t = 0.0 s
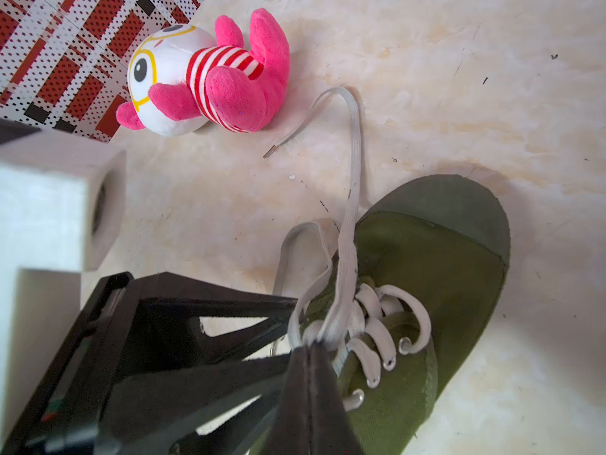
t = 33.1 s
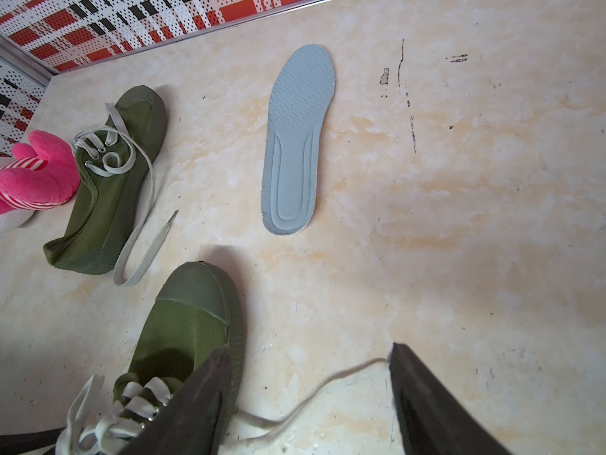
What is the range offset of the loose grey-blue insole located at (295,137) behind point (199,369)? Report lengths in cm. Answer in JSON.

{"value_cm": 22.7}

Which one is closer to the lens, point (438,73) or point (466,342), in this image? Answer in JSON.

{"value": "point (466,342)"}

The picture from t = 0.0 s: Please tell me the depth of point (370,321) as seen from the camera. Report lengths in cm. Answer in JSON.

{"value_cm": 13.7}

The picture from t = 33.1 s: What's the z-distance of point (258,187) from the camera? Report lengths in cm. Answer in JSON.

{"value_cm": 31.0}

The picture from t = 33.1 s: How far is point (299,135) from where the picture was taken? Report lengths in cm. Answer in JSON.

{"value_cm": 30.6}

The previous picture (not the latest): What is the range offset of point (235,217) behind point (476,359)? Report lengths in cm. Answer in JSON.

{"value_cm": 10.7}

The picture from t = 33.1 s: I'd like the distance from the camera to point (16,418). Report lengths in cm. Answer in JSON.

{"value_cm": 31.6}

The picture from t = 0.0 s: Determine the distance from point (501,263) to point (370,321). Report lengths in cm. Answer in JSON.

{"value_cm": 9.0}

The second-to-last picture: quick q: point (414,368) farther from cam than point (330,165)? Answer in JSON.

{"value": false}

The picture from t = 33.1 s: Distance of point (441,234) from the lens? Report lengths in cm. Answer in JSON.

{"value_cm": 22.7}

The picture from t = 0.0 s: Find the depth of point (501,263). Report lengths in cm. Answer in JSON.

{"value_cm": 15.4}

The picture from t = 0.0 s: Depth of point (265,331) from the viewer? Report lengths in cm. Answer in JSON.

{"value_cm": 15.5}

